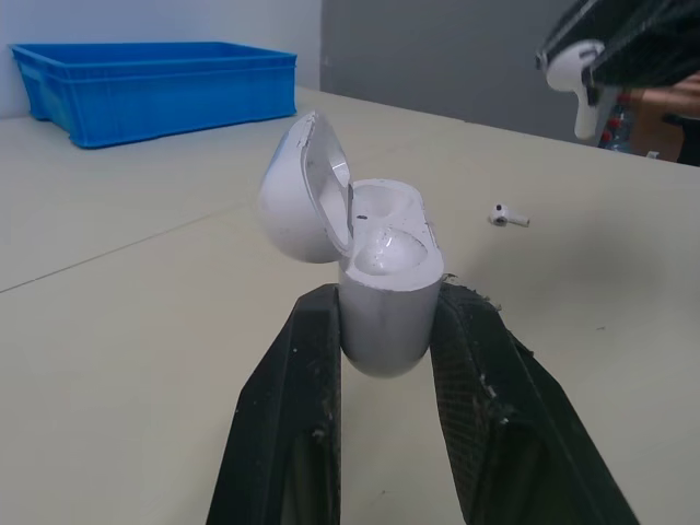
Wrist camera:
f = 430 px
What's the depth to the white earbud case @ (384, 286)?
Approx. 8 cm.

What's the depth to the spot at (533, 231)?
Approx. 33 cm.

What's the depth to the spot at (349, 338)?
Approx. 9 cm.

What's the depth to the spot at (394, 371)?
Approx. 9 cm.

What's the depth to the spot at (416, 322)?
Approx. 8 cm.

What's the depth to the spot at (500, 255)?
Approx. 29 cm.

